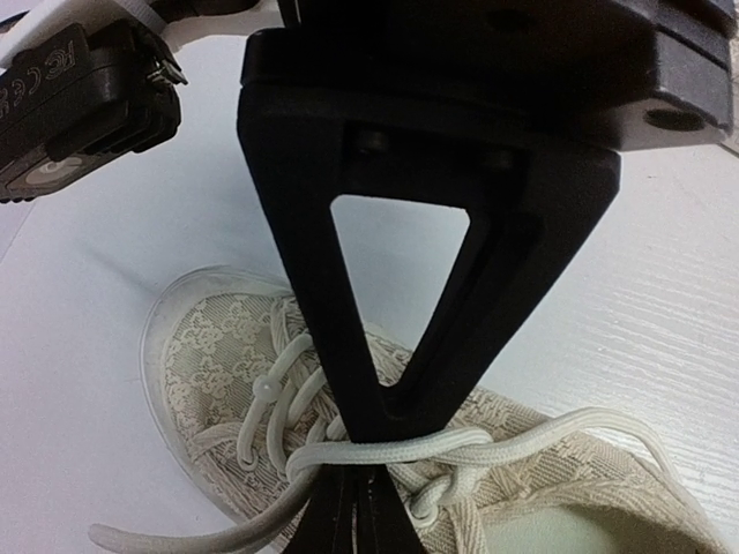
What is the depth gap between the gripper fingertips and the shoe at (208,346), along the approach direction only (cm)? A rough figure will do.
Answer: 6
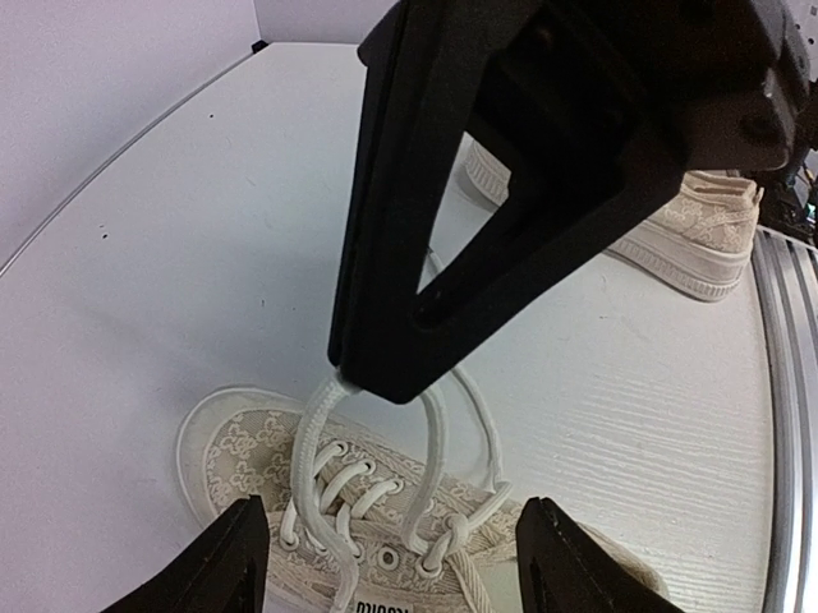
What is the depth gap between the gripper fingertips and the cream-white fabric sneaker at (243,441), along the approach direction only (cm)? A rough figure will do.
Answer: 8
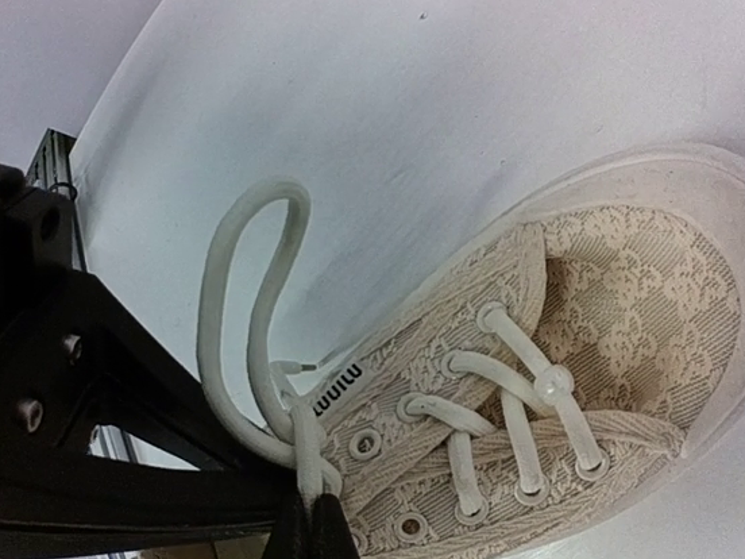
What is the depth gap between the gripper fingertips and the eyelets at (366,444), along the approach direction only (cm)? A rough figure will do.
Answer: 2
